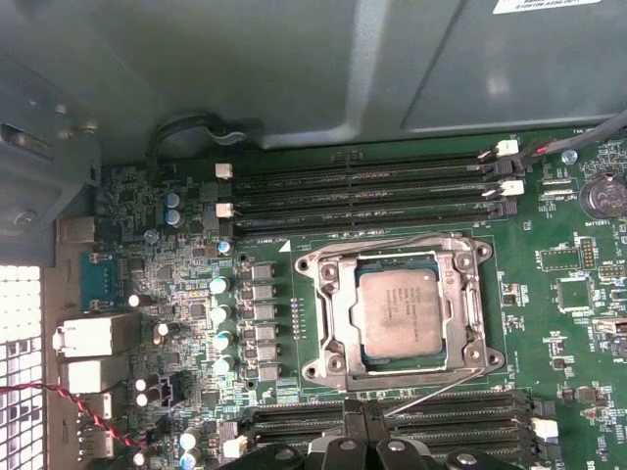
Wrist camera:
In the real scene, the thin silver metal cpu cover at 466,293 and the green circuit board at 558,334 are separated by 0.054 m, point to point.
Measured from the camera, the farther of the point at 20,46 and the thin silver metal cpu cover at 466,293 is the thin silver metal cpu cover at 466,293.
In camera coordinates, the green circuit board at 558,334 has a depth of 0.198 m.
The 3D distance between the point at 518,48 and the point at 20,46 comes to 0.159 m.
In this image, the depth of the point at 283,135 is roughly 0.204 m.
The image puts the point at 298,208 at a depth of 0.206 m.
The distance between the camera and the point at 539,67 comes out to 0.146 m.
